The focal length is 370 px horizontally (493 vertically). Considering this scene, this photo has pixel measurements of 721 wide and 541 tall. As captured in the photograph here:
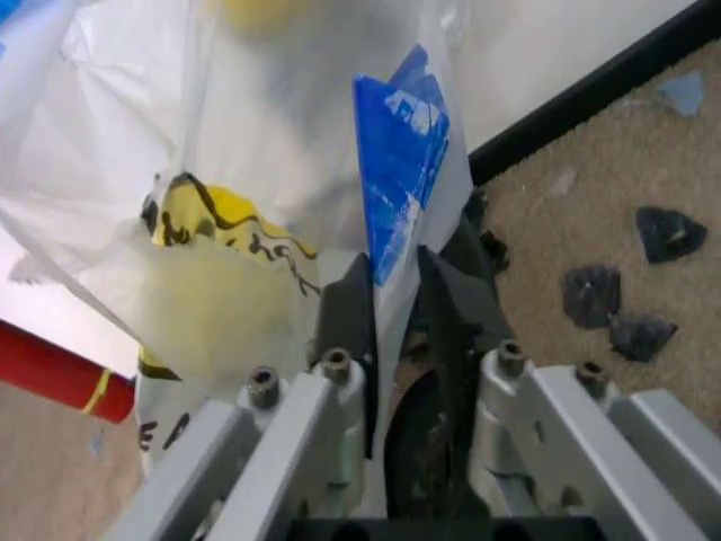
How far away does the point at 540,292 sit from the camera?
1.437ft

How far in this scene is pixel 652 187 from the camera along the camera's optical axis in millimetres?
408

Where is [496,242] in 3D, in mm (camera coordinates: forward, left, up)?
(487, -185, 30)

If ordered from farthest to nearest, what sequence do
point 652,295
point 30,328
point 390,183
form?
1. point 30,328
2. point 652,295
3. point 390,183

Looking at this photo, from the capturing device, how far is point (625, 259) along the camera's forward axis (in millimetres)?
397

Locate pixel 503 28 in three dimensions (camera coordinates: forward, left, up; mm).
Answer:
(412, -165, 207)

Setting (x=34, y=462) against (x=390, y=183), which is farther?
(x=34, y=462)

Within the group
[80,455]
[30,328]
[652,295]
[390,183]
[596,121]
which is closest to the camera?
[390,183]

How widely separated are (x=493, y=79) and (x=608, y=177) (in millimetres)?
164

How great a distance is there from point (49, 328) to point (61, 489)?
0.42 meters

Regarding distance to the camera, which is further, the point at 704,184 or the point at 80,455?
the point at 80,455

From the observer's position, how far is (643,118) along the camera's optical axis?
440mm

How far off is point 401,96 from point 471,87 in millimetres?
362

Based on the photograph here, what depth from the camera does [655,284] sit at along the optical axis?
1.227 feet

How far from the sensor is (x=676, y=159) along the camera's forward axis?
405 mm

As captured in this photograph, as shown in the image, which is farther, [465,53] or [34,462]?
[34,462]

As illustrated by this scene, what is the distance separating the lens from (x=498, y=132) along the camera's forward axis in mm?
495

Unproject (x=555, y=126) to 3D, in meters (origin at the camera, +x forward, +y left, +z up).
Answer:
(0.486, -0.265, 0.146)

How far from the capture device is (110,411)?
0.86 metres

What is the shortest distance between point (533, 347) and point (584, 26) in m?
0.28

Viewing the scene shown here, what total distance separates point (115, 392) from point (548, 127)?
38.07 inches

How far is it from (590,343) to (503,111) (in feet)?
0.79

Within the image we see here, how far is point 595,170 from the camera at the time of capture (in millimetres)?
451
